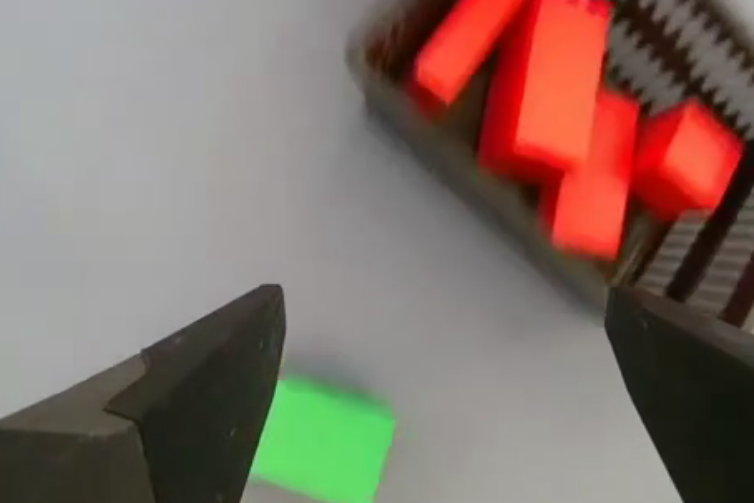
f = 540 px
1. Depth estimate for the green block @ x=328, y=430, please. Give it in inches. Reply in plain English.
Along the camera's viewing axis, the green block @ x=328, y=430 is 6.6 in out.
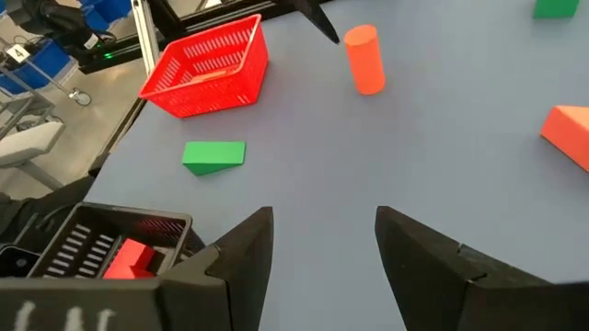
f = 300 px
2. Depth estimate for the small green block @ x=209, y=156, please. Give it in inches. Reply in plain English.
Along the camera's viewing axis, the small green block @ x=209, y=156 is 12.3 in out.
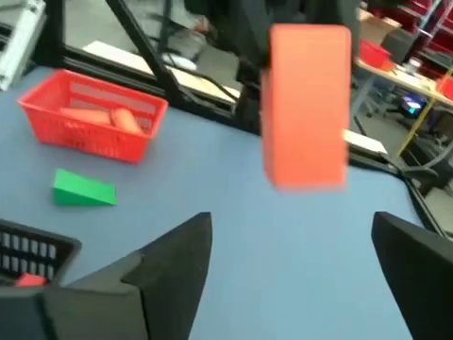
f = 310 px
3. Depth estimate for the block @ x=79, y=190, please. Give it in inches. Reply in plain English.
Along the camera's viewing axis, the block @ x=79, y=190 is 12.8 in out.
